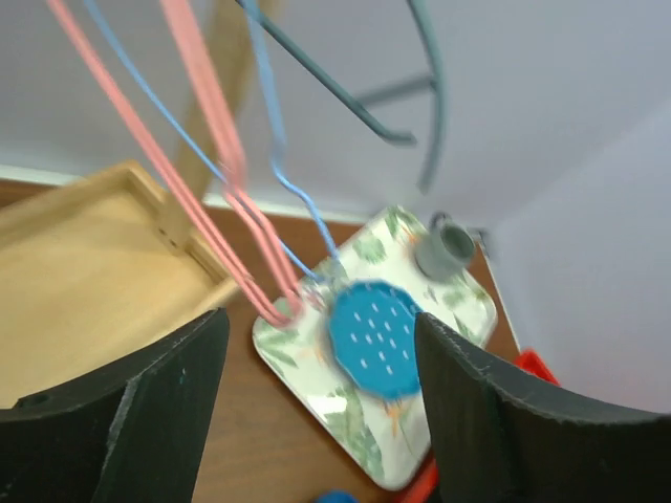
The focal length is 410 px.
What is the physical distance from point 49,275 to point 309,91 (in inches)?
15.65

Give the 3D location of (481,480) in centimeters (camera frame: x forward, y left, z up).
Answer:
(8.2, -2.8, -4.5)

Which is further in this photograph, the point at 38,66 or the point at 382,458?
the point at 382,458

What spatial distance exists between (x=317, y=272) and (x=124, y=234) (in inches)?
11.34

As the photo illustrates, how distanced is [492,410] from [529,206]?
3.019ft

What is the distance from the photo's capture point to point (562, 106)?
656 mm

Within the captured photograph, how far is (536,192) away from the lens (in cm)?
87.3

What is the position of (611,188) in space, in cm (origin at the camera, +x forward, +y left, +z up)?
(74.7, -49.8, 12.4)

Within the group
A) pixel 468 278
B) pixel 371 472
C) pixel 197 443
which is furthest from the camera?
pixel 468 278

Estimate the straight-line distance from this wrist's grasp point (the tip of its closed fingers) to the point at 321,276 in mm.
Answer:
525

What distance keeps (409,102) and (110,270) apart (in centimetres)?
47.0

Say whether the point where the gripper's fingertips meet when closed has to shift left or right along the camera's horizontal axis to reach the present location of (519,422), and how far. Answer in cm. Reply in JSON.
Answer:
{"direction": "right", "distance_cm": 3.7}

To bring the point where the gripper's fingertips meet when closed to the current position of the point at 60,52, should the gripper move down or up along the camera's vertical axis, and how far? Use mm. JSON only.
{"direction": "up", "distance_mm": 244}

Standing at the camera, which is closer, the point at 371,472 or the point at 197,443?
the point at 197,443

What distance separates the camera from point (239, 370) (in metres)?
0.545

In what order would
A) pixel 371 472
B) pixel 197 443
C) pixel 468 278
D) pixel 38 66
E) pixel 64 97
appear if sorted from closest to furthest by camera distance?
pixel 197 443 → pixel 38 66 → pixel 64 97 → pixel 371 472 → pixel 468 278

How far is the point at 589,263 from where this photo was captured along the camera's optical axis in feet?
2.530

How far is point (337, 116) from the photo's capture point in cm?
59.3

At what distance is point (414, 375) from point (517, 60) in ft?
1.596

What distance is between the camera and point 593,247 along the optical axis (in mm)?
767

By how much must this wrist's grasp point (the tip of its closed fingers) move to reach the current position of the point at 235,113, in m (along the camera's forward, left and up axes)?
(0.230, 0.091, 0.156)

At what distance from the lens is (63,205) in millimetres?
509

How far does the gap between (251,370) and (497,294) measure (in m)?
0.563

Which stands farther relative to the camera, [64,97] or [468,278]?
[468,278]

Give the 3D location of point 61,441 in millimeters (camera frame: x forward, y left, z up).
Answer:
(60, 42, -28)

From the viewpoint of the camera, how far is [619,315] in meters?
0.719

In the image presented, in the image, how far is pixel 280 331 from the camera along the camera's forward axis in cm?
59.4
